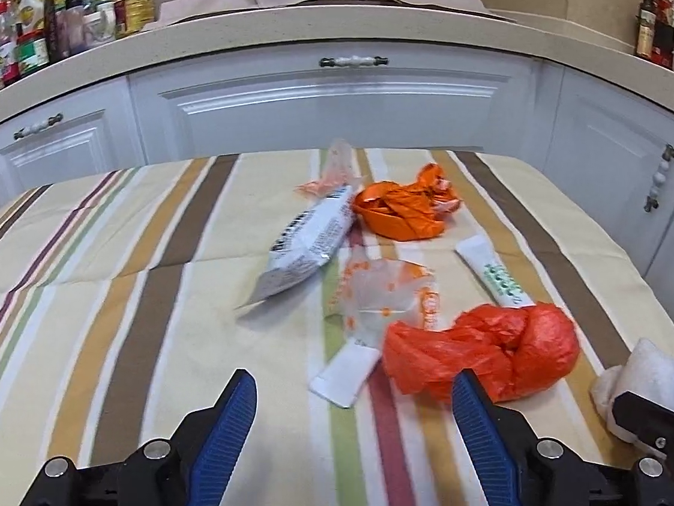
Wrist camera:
Question: Which way would a fan aimed from the white packet located at <305, 246> at the white tube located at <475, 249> push the air, right or left as seen by the camera?
A) left B) right
Answer: B) right

Question: In this photo, which way should my eyes move to go from the white packet located at <305, 246> to the white tube, left or right?
A) left B) right
Answer: B) right

Question: With the gripper at the image centre, which of its sides is less likely to bump the orange bag located at <519, 350>, left or right?
A) left B) right
Answer: A) left

